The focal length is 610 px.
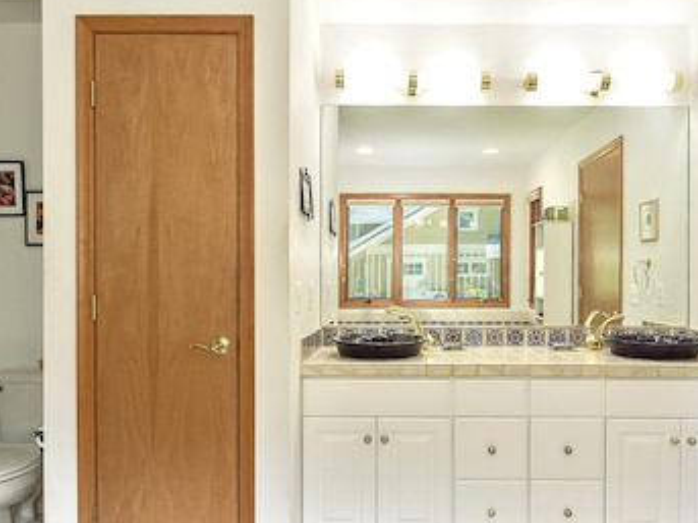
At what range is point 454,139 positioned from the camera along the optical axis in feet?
9.73

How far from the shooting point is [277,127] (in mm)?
2212

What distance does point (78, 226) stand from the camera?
2.25 metres

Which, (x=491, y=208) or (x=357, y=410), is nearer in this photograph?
(x=357, y=410)

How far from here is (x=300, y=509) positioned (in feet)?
7.67

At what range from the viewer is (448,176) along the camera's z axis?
2999 mm

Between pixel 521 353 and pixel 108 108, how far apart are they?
6.29 ft

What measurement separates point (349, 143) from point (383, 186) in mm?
263

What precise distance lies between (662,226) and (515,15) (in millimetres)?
1211

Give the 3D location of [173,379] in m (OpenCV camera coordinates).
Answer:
(-0.61, 0.42, 2.21)

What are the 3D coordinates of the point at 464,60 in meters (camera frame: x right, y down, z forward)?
(0.57, -0.96, 2.91)

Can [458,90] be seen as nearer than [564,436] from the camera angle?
No

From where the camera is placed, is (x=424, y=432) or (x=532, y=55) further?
(x=532, y=55)

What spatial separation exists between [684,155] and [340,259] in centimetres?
173

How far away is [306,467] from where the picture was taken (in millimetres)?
2362

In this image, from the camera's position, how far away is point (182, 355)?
222 centimetres

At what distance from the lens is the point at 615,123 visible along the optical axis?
2.83 m

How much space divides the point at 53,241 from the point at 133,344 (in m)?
0.46

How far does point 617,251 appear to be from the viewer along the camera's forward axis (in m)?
2.84

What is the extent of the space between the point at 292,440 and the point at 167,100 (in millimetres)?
1281

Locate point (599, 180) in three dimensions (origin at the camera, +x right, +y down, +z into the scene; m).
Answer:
(1.23, -0.40, 2.87)
